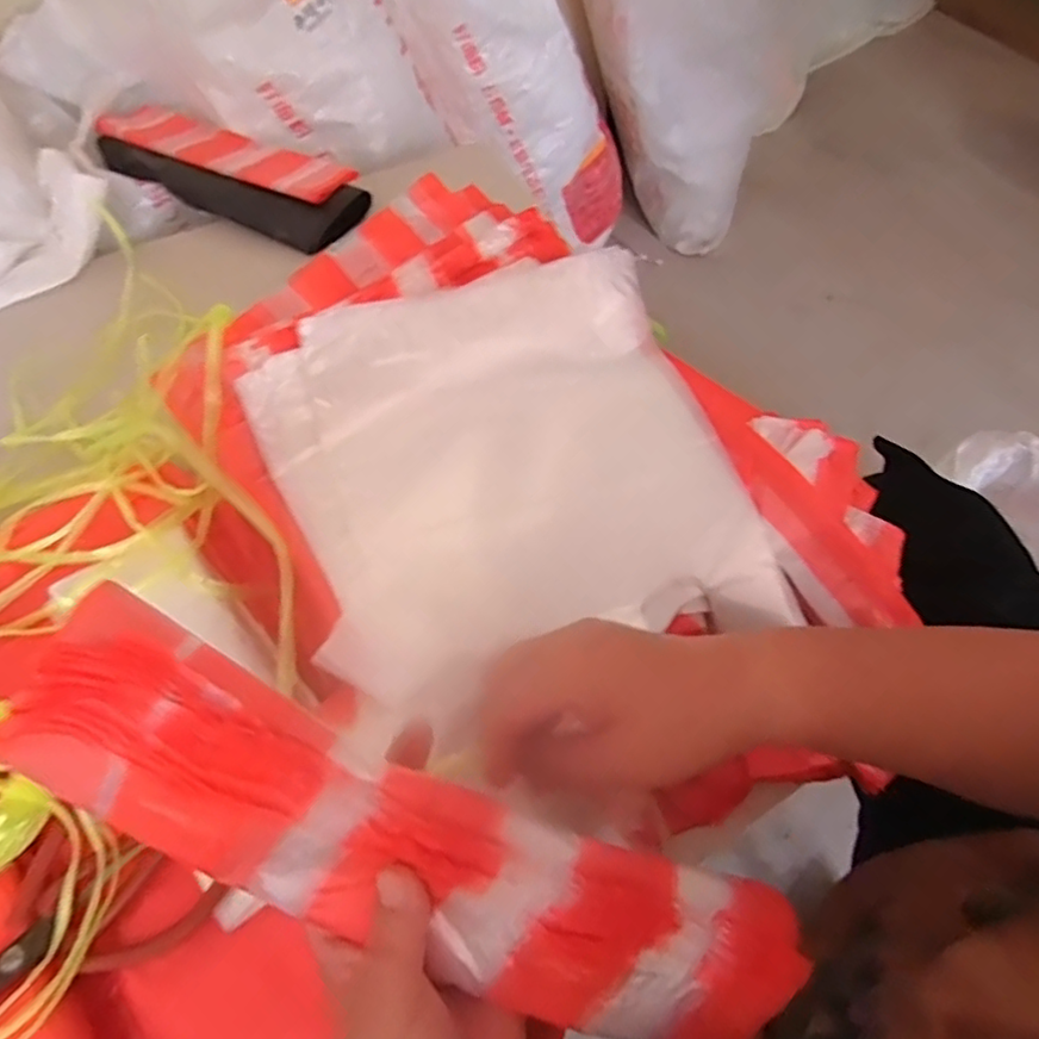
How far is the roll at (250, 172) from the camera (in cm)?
81.4
